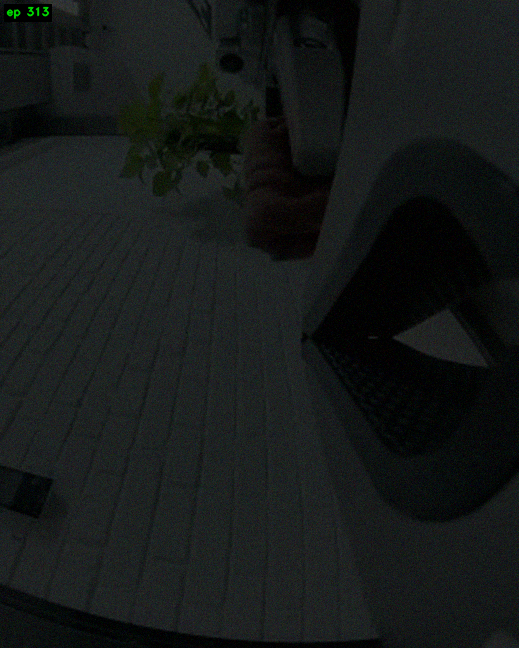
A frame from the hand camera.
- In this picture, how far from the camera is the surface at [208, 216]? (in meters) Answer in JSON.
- {"answer_m": 1.49}
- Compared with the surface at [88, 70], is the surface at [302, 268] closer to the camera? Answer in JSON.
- {"answer": true}
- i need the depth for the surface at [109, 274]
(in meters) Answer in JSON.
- {"answer_m": 0.93}
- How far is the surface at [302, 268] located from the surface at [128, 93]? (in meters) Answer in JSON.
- {"answer_m": 3.73}
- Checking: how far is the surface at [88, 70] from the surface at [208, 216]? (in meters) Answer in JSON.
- {"answer_m": 3.64}
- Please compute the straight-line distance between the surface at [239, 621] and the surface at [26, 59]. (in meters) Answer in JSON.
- {"answer_m": 4.30}
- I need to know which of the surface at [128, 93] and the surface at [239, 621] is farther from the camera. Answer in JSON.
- {"answer": "surface at [128, 93]"}
